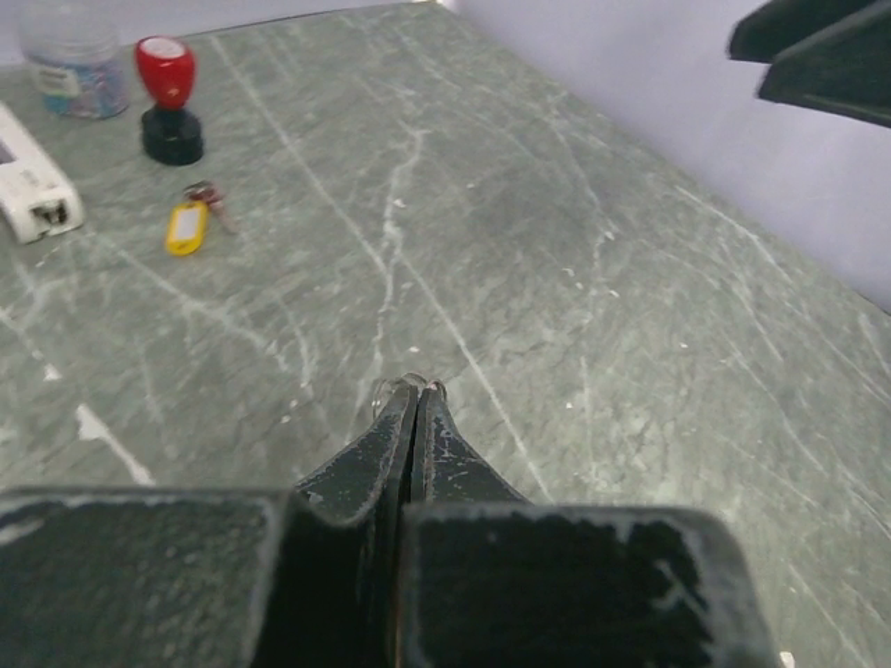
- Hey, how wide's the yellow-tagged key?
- 0.023 metres.
